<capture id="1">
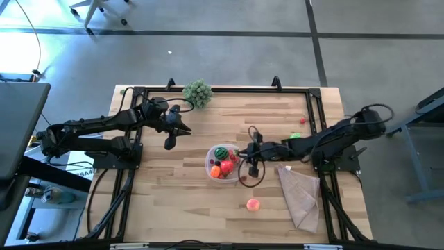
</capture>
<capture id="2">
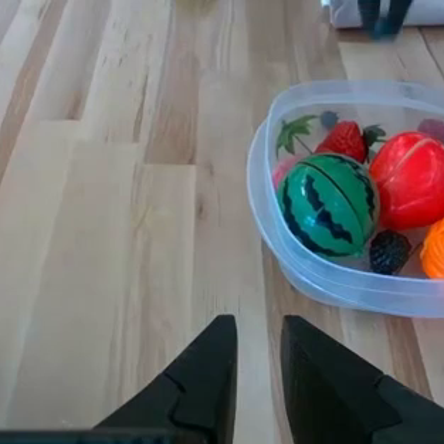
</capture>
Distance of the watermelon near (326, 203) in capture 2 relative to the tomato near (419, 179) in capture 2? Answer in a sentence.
distance from the tomato near (419, 179) in capture 2 to the watermelon near (326, 203) in capture 2 is roughly 59 mm
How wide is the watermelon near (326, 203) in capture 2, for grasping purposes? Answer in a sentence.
The true width of the watermelon near (326, 203) in capture 2 is 52 mm.
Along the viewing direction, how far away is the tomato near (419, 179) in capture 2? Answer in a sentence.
From where the picture was taken, the tomato near (419, 179) in capture 2 is about 254 mm away.
